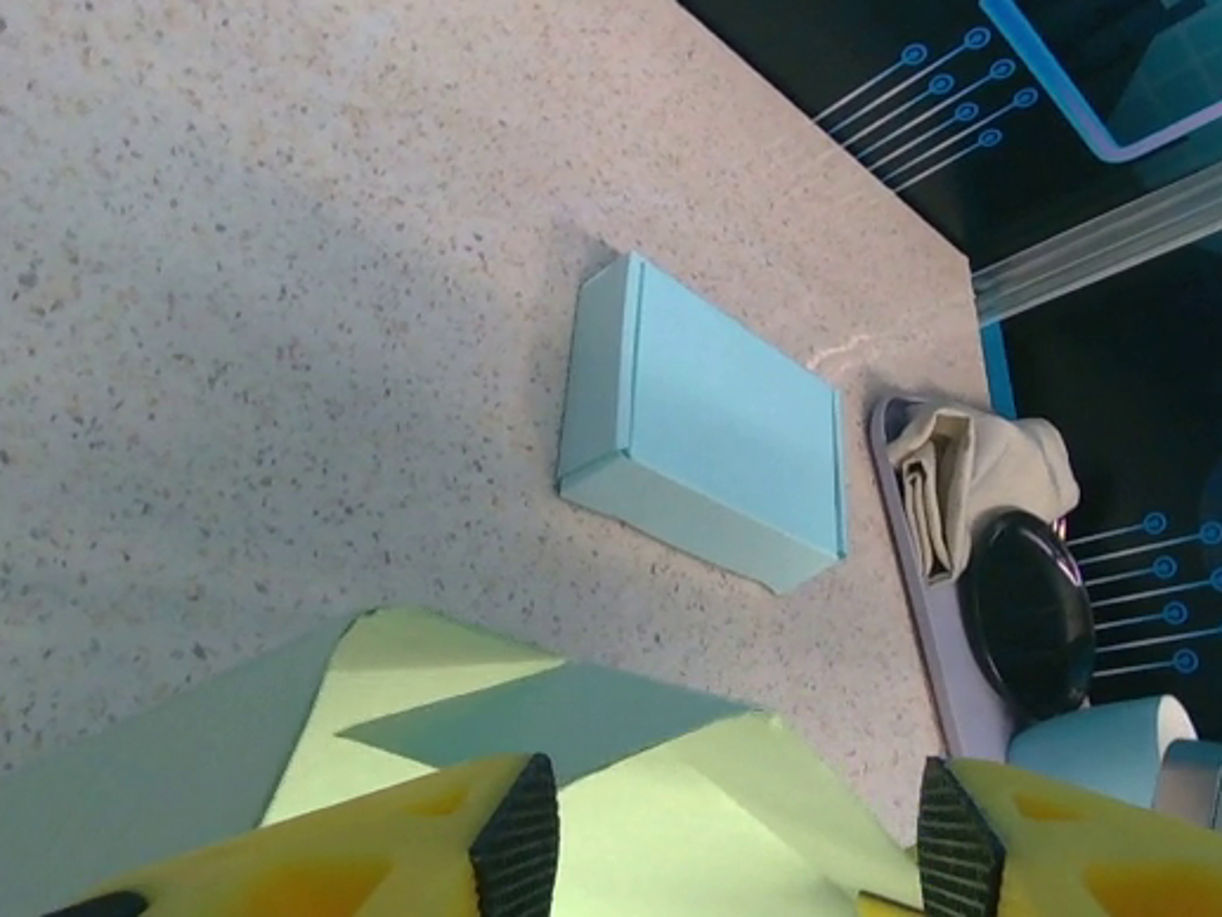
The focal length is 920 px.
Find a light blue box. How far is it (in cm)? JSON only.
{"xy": [703, 438], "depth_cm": 40.7}
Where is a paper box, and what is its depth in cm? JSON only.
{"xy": [717, 856], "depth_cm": 21.2}
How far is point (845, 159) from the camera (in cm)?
70.5
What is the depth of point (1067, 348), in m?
0.824
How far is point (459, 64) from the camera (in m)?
0.422
